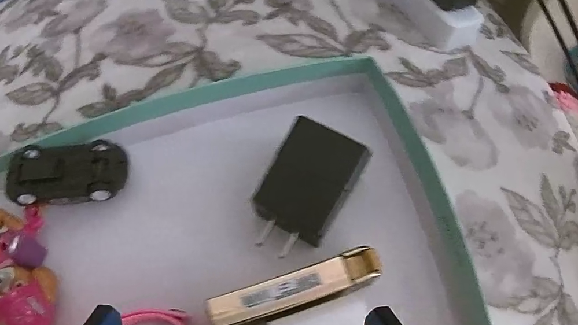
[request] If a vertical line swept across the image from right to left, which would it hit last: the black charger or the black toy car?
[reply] the black toy car
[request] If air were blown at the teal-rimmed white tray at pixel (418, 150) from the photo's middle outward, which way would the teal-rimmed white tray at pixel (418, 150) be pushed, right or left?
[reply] right
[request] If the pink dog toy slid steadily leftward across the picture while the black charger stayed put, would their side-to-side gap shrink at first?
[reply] no
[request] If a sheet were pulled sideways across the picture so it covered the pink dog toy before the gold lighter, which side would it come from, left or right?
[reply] left
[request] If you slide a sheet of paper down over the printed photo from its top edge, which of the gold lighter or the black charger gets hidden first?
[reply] the black charger
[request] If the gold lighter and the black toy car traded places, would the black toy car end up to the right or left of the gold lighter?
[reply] right
